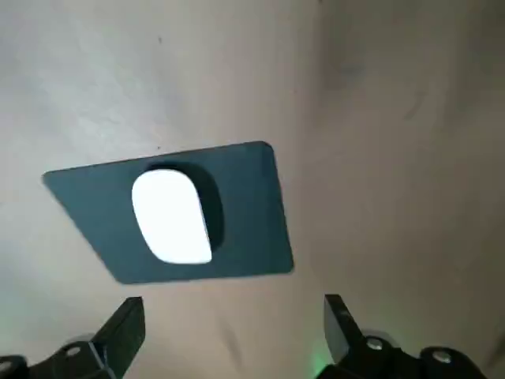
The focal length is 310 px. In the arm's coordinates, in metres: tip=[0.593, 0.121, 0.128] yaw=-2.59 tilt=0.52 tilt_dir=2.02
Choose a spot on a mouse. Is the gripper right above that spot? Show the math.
Mouse: pixel (172, 215)
Where the gripper would land: (251, 169)
Error right in the image ≈ -0.069 m
Error up in the image ≈ -0.037 m
Image right, in the arm's axes = (cos(yaw), sin(yaw)) = (cos(-2.59), sin(-2.59)) = (-0.852, -0.524)
Image up, in the arm's axes = (-sin(yaw), cos(yaw)) = (0.524, -0.852)
Move = error right · image right + error up · image up = -0.069 · (-0.852, -0.524) + (-0.037) · (0.524, -0.852) = (0.039, 0.068) m
Goal = tip + move = (0.593, 0.121) + (0.039, 0.068) = (0.632, 0.189) m
Distance to move = √(0.039² + 0.068²) = 0.078 m
Lined up (within 0.02 m)? 0.078 ≥ 0.02, so no
